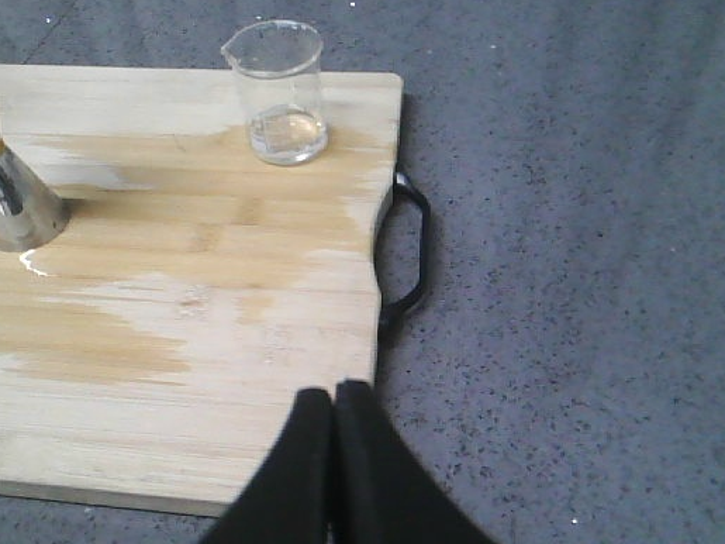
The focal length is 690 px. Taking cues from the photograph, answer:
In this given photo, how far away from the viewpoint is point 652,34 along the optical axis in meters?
0.475

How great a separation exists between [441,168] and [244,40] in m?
0.129

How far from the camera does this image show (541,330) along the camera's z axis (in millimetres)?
315

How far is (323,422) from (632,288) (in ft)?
0.873

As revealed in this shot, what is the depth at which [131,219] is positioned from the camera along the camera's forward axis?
35.0 cm

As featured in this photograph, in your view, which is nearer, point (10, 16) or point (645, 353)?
point (645, 353)

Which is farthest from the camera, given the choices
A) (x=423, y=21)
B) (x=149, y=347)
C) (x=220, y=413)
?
(x=423, y=21)

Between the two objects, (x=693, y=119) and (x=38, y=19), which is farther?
(x=38, y=19)

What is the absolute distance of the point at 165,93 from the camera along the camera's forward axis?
1.385ft

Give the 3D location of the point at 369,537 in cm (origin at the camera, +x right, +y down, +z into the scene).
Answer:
(0.1, 2.8, 7.4)

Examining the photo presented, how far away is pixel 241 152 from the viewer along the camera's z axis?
15.02 inches

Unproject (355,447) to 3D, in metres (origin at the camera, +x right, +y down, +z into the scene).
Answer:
(-0.001, 0.023, 0.093)

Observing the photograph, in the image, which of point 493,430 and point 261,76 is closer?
point 493,430

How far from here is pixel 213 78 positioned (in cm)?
43.1

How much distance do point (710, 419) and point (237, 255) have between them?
0.702ft

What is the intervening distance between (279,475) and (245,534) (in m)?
0.013

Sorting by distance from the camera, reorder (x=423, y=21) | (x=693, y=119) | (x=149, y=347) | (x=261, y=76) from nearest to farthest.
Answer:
(x=149, y=347) → (x=261, y=76) → (x=693, y=119) → (x=423, y=21)

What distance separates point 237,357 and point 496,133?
214mm

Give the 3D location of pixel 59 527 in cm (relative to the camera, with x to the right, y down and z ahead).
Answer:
(-11.3, 9.5, 25.9)

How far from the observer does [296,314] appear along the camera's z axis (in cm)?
30.5

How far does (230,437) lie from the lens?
10.52 inches

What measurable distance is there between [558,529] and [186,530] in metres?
0.134

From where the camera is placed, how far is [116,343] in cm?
30.0
